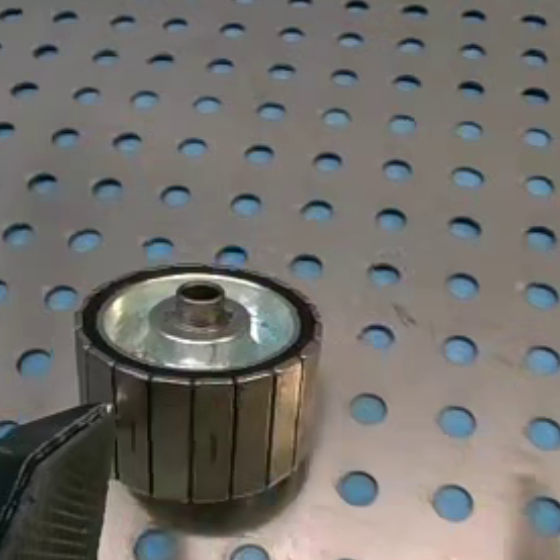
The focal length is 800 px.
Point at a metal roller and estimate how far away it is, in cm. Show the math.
Position in the image: (203, 352)
Opposite edges: (199, 265), (199, 502)
Apparent size = 502 - 265 = 237 px
True size ≈ 3.8 cm
Distance = focal length · true size / apparent size = 800 · 3.8 / 237 = 12.8 cm
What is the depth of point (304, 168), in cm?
17.7
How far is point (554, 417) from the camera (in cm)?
14.0
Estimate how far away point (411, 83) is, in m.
0.196
